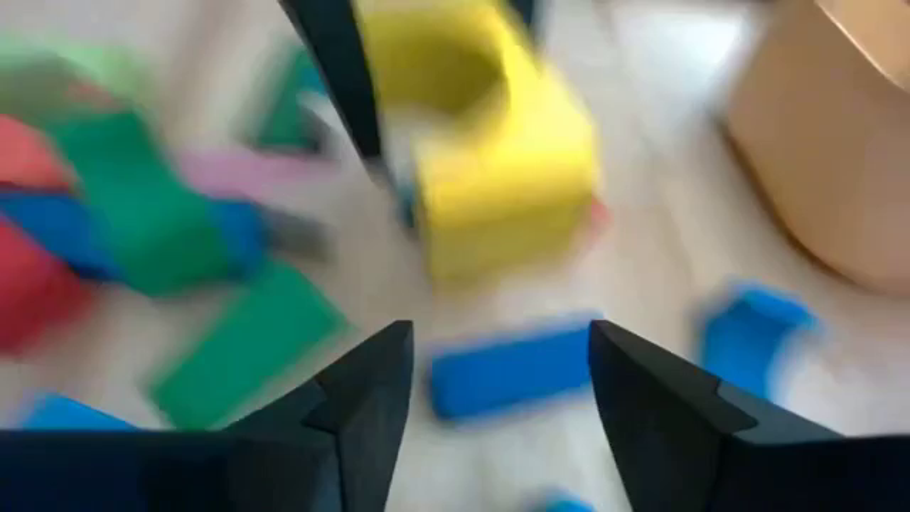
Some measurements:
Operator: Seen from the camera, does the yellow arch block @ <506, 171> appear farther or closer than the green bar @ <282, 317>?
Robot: Closer
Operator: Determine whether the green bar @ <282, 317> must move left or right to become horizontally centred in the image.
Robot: Right
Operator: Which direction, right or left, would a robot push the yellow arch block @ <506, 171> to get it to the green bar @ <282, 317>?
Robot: Left
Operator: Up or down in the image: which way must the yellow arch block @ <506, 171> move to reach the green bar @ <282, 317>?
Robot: Down
